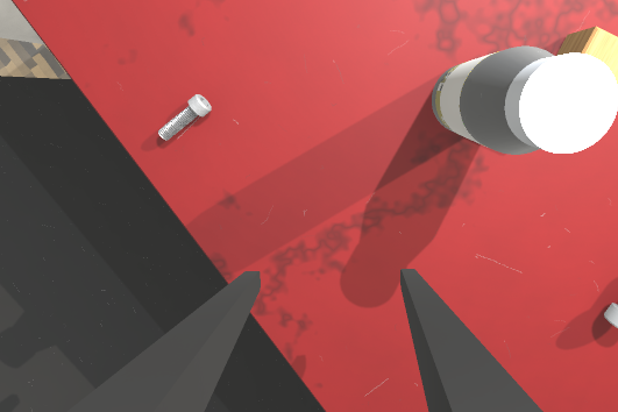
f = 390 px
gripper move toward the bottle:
6.3 centimeters right, 6.5 centimeters up, 2.1 centimeters back
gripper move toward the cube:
14.3 centimeters right, 9.4 centimeters up, 7.1 centimeters forward
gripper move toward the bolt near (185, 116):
9.3 centimeters left, 6.0 centimeters up, 10.3 centimeters forward
